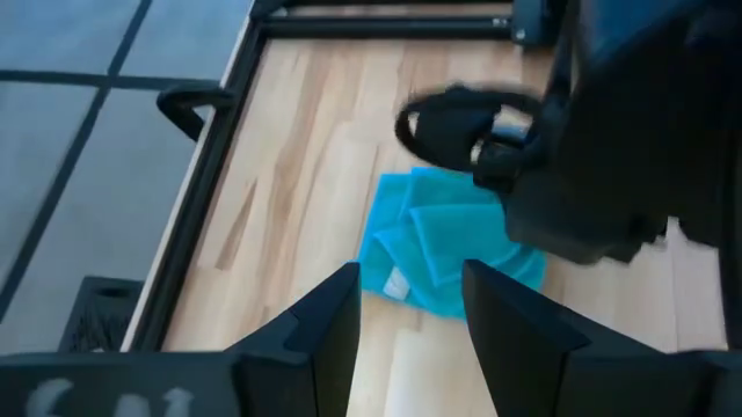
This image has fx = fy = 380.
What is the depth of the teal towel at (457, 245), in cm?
33.9
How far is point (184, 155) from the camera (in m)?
1.492
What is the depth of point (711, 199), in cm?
10.7
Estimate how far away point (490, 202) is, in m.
0.346
